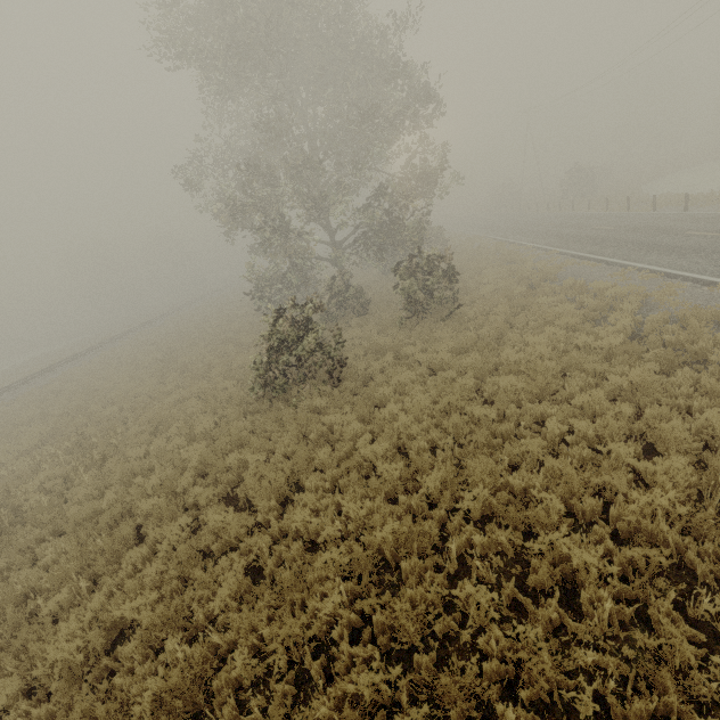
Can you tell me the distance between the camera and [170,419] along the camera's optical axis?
40.6ft

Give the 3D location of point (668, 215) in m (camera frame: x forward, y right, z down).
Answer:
(20.64, 17.40, -8.13)

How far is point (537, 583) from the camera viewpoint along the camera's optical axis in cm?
481

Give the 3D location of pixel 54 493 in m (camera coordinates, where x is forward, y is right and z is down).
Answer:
(10.46, -8.80, 3.85)

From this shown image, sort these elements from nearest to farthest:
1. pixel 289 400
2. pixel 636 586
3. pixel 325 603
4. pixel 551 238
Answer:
pixel 636 586
pixel 325 603
pixel 289 400
pixel 551 238

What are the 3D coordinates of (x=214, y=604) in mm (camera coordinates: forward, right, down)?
(5408, -2157, 3626)

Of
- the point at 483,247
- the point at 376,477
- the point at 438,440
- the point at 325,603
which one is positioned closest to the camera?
the point at 325,603

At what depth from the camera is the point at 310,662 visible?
4.70 metres

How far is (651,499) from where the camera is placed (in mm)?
4958

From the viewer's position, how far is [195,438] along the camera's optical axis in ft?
38.1

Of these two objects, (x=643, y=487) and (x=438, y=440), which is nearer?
(x=643, y=487)

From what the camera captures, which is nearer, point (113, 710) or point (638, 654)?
point (638, 654)

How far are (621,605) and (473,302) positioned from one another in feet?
44.8

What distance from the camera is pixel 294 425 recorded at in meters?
9.58

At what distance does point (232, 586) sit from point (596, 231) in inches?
992

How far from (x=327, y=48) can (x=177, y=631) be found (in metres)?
24.5

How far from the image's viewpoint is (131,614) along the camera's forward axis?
18.8ft

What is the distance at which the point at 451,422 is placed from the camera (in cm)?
785

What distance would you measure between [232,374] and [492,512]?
12755mm

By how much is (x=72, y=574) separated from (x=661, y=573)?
9646 millimetres

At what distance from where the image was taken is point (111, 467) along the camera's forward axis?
34.1ft

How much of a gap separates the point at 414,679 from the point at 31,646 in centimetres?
564

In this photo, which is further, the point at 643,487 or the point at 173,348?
the point at 173,348
